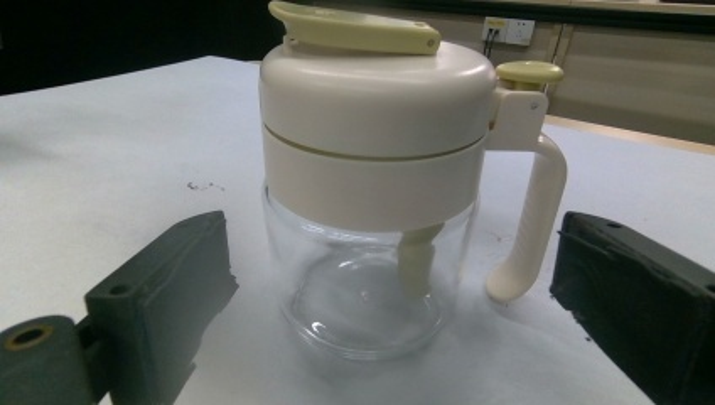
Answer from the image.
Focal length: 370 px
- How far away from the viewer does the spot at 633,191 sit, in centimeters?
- 27.9 cm
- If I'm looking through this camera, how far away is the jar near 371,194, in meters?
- 0.109 m
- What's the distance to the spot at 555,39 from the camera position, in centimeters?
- 127.6 cm
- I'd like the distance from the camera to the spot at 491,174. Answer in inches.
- 11.7 in
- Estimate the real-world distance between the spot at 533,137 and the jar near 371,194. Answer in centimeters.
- 6.2 cm
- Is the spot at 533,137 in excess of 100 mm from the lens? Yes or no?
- Yes
